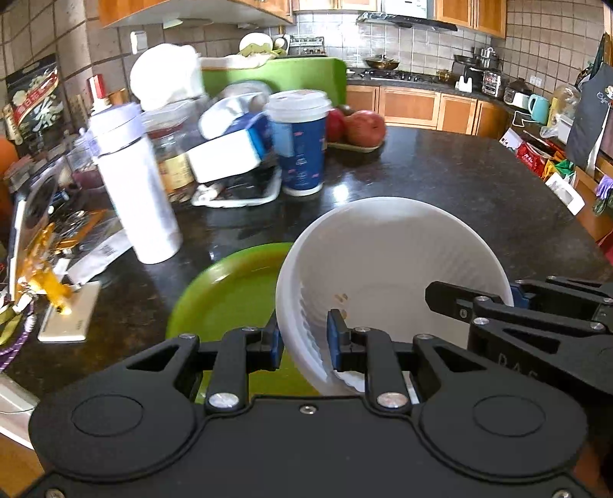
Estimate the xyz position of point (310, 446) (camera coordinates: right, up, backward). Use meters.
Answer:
(0.000, -0.039, -0.047)

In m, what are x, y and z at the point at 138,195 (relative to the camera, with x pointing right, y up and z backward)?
(-0.185, 0.059, -0.269)

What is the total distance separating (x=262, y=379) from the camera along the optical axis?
210 millimetres

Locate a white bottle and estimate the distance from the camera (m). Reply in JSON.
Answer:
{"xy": [134, 184], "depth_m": 0.259}

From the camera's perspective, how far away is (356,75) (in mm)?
2301

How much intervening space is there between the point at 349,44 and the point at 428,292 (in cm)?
310.8

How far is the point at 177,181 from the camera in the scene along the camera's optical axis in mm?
393

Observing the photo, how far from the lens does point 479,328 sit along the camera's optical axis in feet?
0.313

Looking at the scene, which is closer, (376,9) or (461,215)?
(461,215)

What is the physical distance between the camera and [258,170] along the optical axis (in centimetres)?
41.4

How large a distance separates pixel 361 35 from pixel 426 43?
0.712 m

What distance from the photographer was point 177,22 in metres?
0.769

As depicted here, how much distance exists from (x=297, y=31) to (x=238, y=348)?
3.188 metres

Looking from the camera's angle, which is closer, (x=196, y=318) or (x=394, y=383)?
(x=394, y=383)

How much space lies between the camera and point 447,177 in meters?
0.471

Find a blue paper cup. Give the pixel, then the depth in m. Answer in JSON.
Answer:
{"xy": [301, 146], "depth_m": 0.364}

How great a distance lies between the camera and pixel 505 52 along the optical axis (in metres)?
1.875

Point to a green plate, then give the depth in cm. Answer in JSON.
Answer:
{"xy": [230, 295], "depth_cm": 27.4}

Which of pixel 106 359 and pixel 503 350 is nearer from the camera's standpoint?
pixel 503 350

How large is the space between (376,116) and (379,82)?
2.116 m
